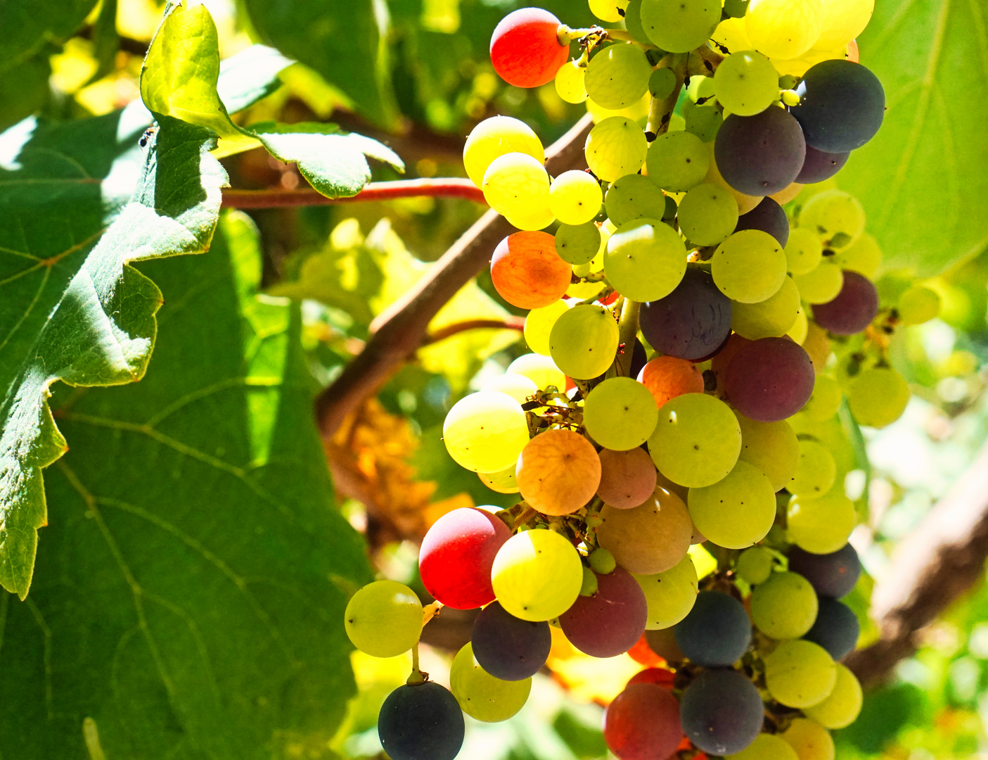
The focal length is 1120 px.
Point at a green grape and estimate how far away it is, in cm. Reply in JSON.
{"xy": [695, 440], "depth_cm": 17.4}
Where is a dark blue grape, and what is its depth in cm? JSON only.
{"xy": [688, 318], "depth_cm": 17.5}
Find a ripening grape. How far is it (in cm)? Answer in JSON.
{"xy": [536, 575], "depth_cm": 16.0}
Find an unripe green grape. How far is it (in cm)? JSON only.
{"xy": [645, 260], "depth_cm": 17.0}
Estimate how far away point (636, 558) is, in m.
0.174
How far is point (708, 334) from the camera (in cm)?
17.7
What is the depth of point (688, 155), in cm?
18.0
